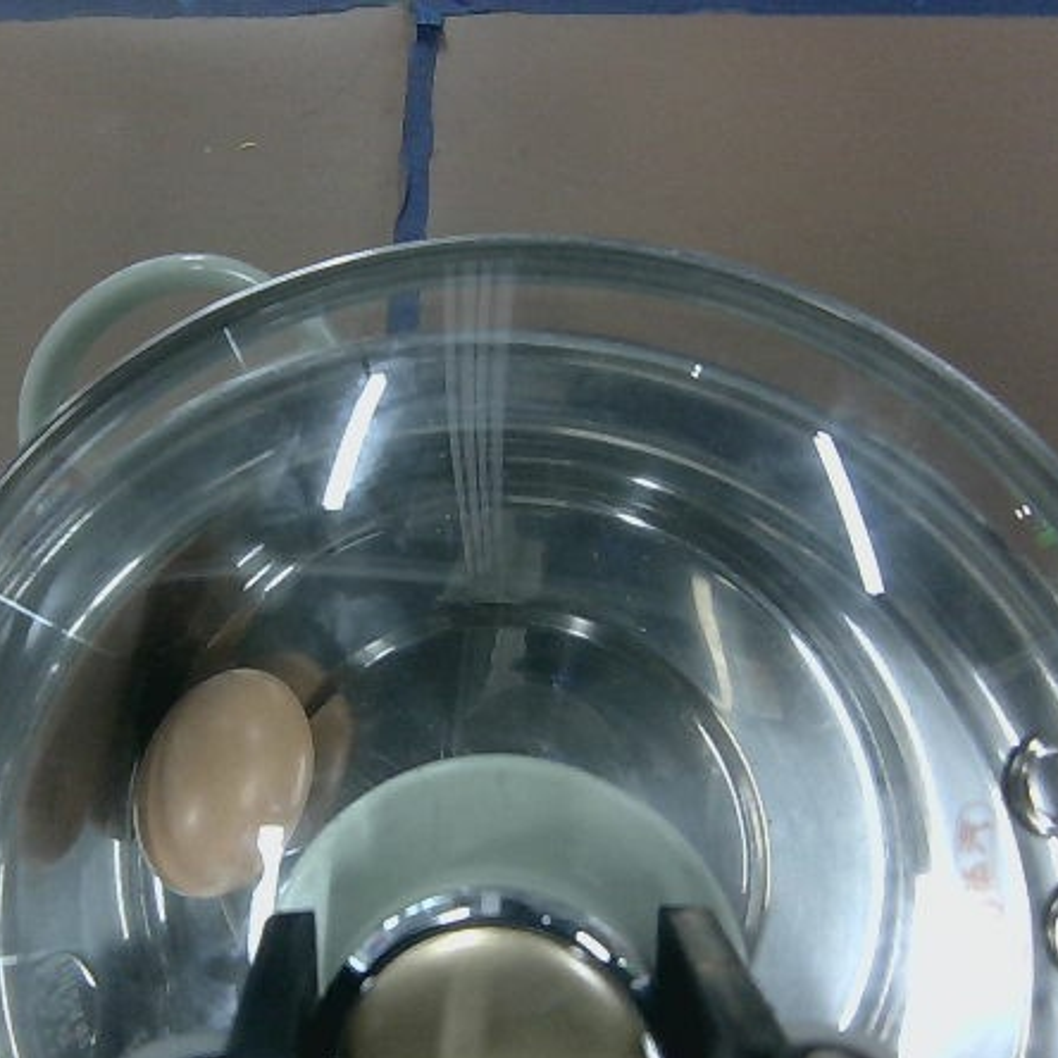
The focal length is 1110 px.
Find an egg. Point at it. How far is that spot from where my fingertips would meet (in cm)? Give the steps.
Where the fingertips would meet: pixel (484, 971), depth: about 16.0 cm
Egg: pixel (225, 773), depth: about 27.0 cm
Forward = object depth - fingertip depth = 27.0 - 16.0 = 11.0 cm
Right of the fingertips: about -5.5 cm
Down from the fingertips: about -0.9 cm
Distance = sqrt(forward^2 + right^2 + down^2) = sqrt(11.0^2 + (-5.5)^2 + (-0.9)^2) = 12.3 cm
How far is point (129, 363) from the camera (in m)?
0.203
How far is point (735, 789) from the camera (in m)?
0.273
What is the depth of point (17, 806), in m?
0.231
